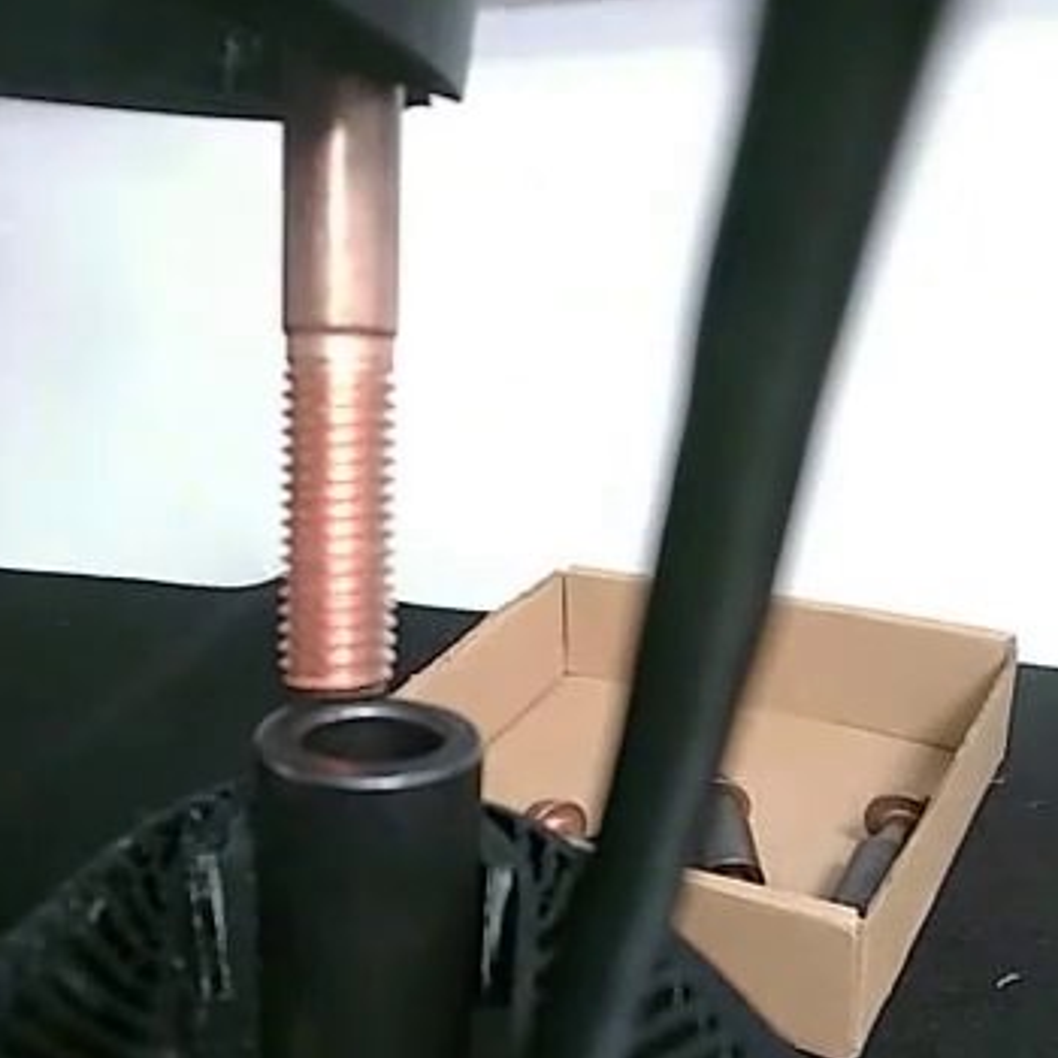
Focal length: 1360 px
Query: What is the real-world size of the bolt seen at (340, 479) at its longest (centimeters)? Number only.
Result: 5.0
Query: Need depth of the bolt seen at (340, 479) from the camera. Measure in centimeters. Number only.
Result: 11.4
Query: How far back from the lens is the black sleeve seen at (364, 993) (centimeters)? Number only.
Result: 11.4
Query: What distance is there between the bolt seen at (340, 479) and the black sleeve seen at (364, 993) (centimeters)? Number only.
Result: 4.3
